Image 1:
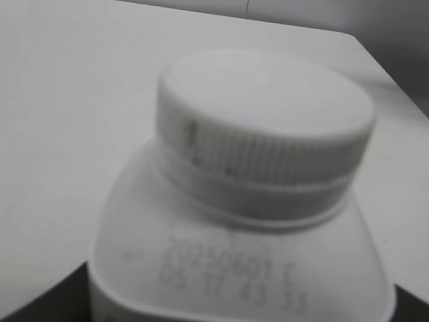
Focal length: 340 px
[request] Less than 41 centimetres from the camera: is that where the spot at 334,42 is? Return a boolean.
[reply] false
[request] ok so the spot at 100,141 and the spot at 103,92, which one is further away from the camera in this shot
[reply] spot at 103,92
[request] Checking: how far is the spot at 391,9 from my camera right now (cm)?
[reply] 57.7
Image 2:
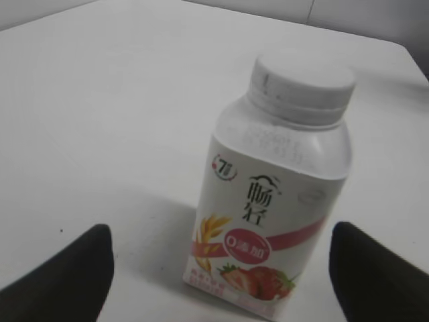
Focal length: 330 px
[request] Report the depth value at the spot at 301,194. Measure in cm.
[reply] 14.3
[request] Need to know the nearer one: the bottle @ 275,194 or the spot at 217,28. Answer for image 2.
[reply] bottle @ 275,194
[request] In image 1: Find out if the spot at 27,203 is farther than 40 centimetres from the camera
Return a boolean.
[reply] false
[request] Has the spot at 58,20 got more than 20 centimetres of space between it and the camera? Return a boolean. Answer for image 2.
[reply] true
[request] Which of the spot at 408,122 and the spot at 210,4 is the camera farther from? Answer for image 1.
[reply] spot at 210,4
